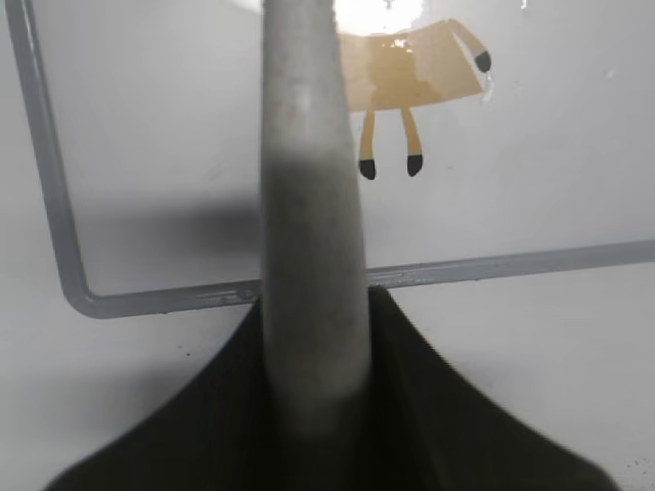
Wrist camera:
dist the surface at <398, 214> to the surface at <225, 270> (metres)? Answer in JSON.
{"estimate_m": 0.062}
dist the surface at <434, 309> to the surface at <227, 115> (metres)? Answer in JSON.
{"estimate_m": 0.100}
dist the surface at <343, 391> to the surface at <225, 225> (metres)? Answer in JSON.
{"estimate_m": 0.096}
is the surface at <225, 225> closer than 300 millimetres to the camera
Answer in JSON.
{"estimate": true}
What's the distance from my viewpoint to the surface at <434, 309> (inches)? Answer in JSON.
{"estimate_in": 7.2}
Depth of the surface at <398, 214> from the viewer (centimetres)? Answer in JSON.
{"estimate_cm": 17.0}
